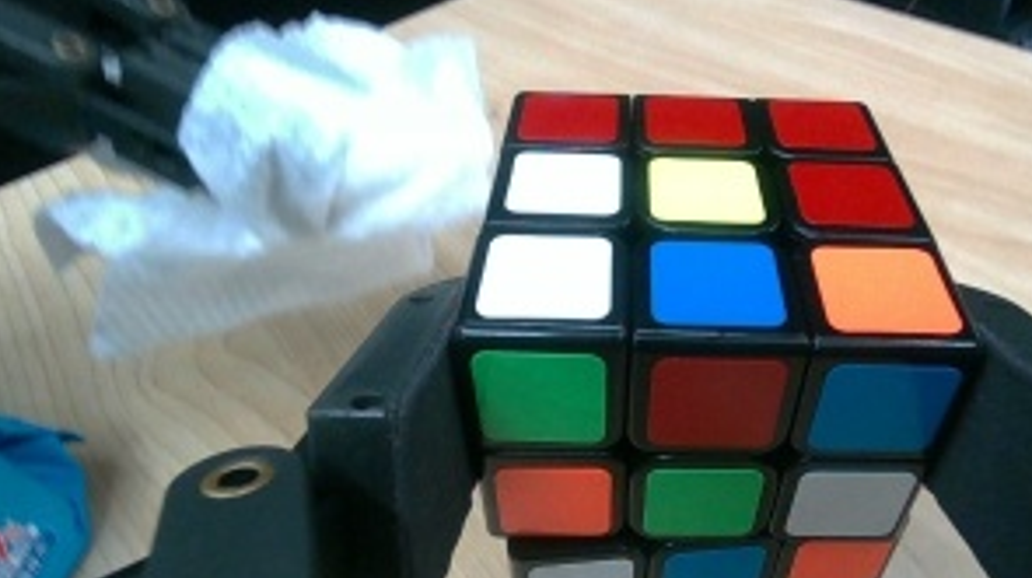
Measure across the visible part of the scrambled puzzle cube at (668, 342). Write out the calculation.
Real size ≈ 5.0 cm
Edge pixels: (457, 363), (962, 315)
Size in pixels = √((962 - 457)² + (363 - 315)²) = 507 px
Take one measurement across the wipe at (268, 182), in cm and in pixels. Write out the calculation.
Real size ≈ 5.9 cm
Edge pixels: (230, 33), (300, 308)
Size in pixels = √((300 - 230)² + (308 - 33)²) = 284 px
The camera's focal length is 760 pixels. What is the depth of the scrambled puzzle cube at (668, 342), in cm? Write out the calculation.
Distance = focal length · real size / size in pixels = 760 · 5.0 / 507 = 7.5 cm
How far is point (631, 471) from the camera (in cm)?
8.4
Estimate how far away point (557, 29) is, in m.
0.432
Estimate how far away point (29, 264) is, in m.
0.321
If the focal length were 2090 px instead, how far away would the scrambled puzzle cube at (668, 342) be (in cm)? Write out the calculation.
Distance = focal length · real size / size in pixels = 2090 · 5.0 / 507 = 20.6 cm
